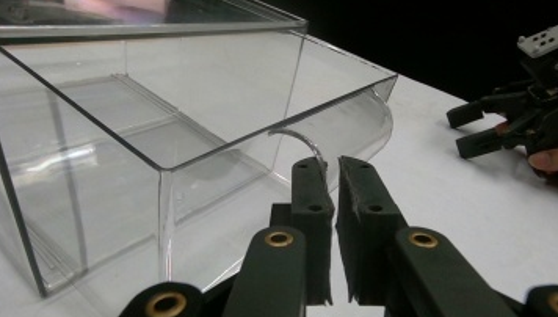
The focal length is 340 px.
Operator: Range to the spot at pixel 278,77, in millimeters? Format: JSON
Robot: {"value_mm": 233}
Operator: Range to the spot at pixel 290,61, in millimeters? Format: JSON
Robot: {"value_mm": 222}
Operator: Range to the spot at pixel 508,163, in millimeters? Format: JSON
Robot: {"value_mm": 377}
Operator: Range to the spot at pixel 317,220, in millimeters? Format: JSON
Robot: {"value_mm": 78}
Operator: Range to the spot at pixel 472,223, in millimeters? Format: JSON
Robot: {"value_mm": 265}
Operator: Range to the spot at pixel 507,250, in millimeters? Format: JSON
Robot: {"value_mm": 245}
